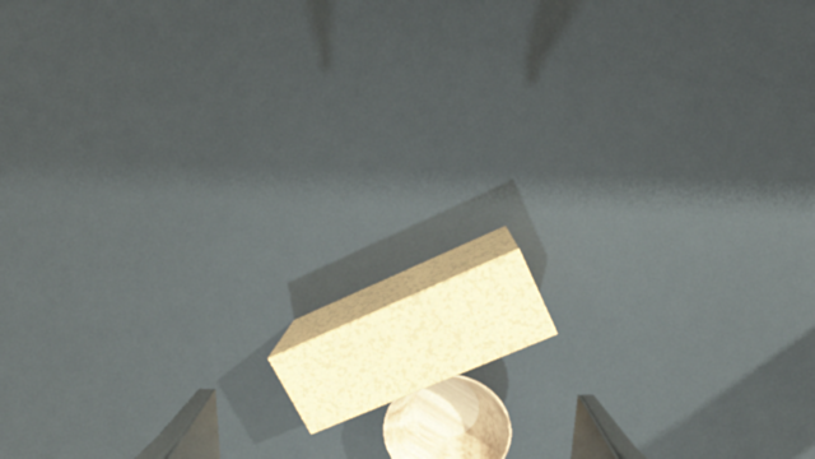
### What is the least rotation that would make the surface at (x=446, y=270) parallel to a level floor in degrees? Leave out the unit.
90

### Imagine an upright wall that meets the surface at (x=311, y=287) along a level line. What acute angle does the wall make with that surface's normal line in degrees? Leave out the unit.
0

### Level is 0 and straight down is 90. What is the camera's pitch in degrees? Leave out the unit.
77

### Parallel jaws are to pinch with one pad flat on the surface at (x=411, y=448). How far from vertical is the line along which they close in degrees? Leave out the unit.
59

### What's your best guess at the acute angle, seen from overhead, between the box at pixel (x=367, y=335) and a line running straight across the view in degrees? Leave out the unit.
26

